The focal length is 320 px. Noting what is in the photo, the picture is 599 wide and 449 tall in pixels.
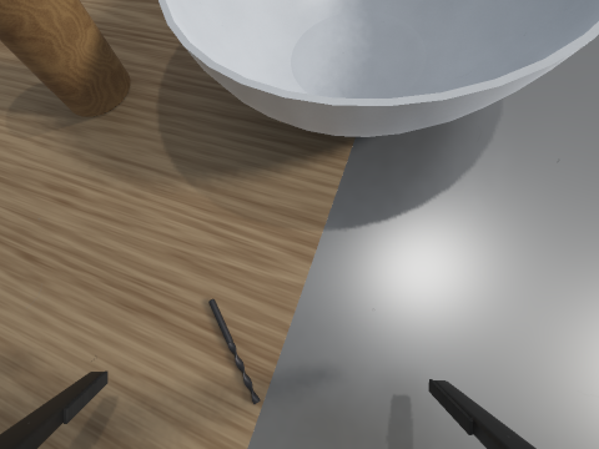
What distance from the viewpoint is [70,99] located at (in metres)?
0.182

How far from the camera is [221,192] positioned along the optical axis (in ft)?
0.560

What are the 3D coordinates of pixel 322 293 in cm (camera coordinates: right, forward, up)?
(1.0, 14.8, -3.2)

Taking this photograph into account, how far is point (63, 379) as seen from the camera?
13.7cm

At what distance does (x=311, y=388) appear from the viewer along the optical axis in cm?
13.3

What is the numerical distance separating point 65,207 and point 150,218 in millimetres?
55

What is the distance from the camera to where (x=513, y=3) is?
0.173 metres

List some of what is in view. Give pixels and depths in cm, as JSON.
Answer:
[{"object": "cylinder", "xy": [59, 50], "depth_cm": 15.6}, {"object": "bowl", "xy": [381, 55], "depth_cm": 19.6}]

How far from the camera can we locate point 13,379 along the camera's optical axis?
13.8 cm

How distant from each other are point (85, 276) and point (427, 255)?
17.1 centimetres

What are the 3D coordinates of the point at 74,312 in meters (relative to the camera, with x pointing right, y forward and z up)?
(-0.114, 0.149, -0.044)

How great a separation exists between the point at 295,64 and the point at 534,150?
0.450ft

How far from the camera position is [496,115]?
0.591 ft

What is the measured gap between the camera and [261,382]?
134 mm

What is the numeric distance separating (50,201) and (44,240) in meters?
0.025
